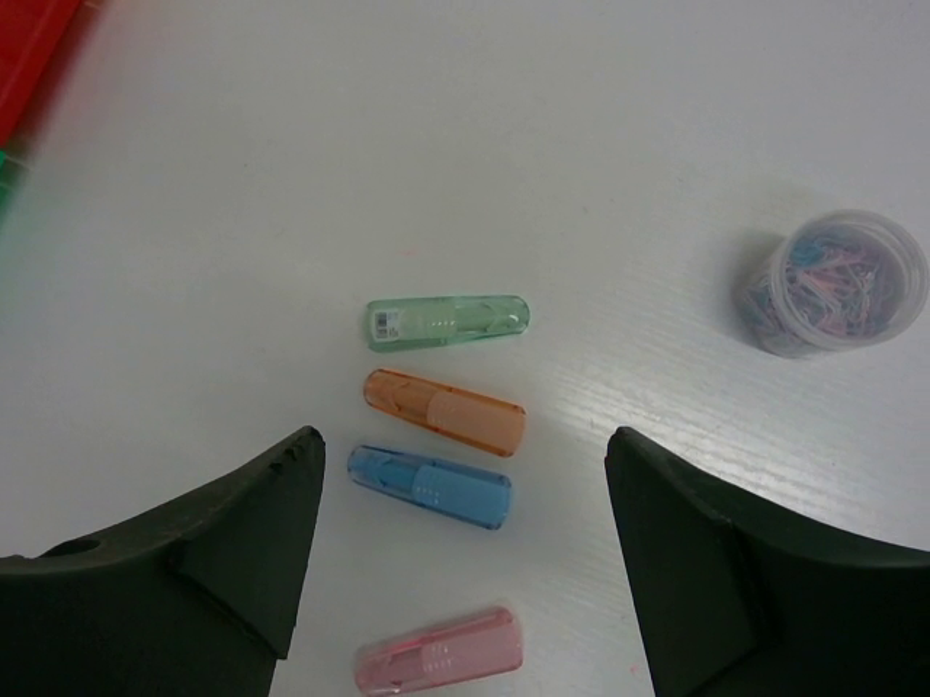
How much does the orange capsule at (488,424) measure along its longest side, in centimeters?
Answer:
8.3 centimeters
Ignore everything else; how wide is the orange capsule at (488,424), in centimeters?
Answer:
2.4 centimeters
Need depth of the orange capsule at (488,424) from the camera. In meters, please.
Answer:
0.282 meters
